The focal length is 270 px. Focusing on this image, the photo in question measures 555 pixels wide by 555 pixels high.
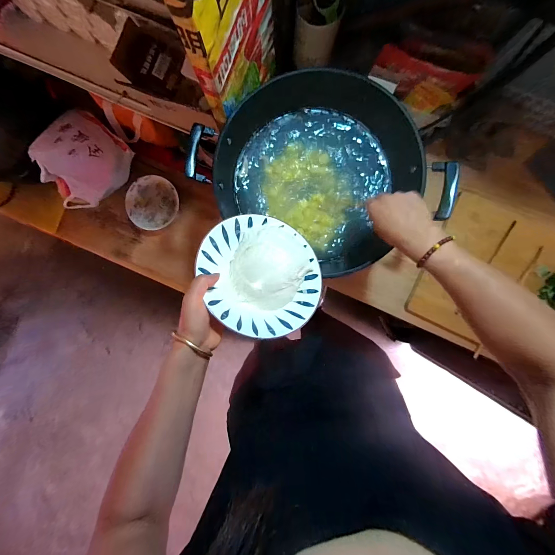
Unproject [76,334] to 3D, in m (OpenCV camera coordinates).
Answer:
(-1.266, 0.352, 1.622)

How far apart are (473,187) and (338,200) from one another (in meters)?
0.409

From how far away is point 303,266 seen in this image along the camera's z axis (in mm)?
427

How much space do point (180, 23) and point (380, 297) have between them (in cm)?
64.5

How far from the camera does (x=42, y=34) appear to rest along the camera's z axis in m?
0.629

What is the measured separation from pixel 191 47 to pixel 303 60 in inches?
15.41

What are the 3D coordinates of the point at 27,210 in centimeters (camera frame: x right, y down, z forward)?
(-103.5, -28.0, 103.4)

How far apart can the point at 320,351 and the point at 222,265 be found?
0.203 metres

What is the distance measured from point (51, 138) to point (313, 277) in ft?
2.789

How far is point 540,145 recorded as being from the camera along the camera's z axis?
693 mm

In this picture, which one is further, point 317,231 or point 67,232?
point 67,232

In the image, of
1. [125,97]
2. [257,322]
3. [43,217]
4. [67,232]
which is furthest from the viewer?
[43,217]

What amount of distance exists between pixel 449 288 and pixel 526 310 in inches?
2.91

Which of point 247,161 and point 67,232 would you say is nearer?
point 247,161

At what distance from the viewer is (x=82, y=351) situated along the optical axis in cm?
163.3

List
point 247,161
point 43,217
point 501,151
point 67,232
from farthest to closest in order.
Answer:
1. point 43,217
2. point 67,232
3. point 501,151
4. point 247,161

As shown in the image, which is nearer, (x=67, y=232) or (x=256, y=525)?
(x=256, y=525)

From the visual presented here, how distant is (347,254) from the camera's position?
55.4cm

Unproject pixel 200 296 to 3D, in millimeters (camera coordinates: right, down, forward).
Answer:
(-100, 24, 337)

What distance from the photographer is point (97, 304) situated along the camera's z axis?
1634 millimetres

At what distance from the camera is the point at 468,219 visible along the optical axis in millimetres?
689

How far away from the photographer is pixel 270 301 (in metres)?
0.423

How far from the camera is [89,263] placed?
1637 mm
